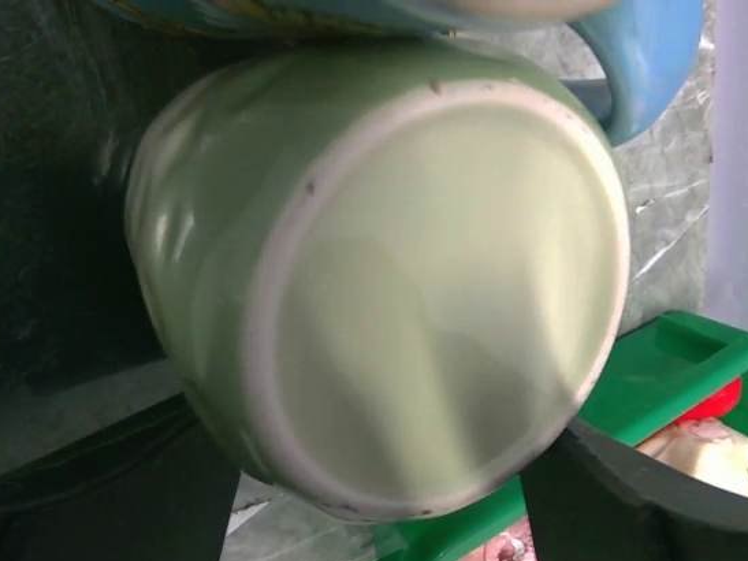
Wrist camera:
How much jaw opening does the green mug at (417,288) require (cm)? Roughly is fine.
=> approx. 8 centimetres
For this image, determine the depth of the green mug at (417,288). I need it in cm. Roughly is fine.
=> approx. 8 centimetres
